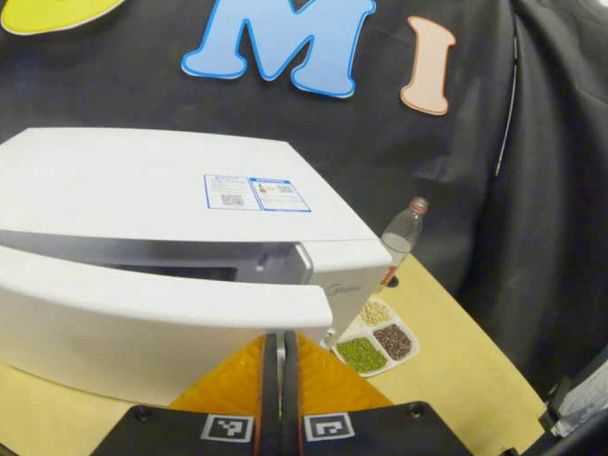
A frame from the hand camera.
distance camera the spot at pixel (465, 258)
=> 87.1cm
Is the distance from the camera to the spot at pixel (459, 198) greater than the distance to the spot at pixel (329, 83)? (Y/N)
=> Y
Tell me if the spot at pixel (243, 194) is beyond 10cm from the camera. (Y/N)
=> Y
What's the distance from my viewpoint to the spot at pixel (150, 210)?
=> 18.4cm
Depth-wise, which is further back, the spot at pixel (157, 168) or the spot at pixel (237, 294)?
=> the spot at pixel (157, 168)
